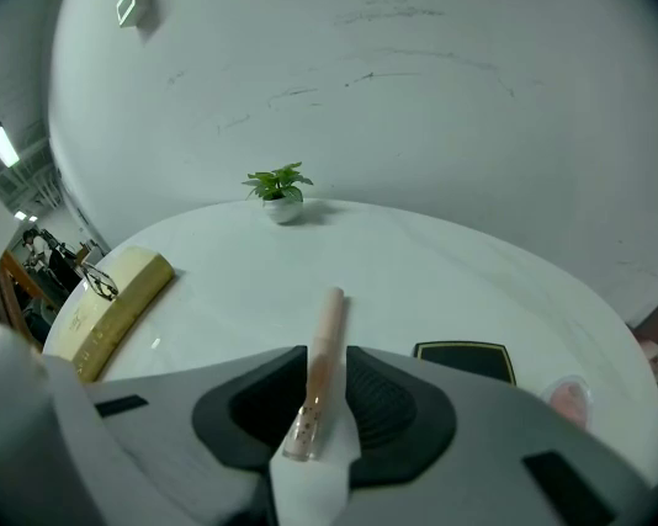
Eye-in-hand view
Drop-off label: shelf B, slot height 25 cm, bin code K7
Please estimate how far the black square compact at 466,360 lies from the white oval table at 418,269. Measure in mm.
98mm

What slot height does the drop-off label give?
The label gives a slot height of 25 cm.

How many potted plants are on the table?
There is one potted plant on the table.

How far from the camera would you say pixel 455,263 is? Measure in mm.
170mm

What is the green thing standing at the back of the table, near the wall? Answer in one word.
Plant

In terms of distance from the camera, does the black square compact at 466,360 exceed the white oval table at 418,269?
no

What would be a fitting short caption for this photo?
Robot gripper over a white tabletop

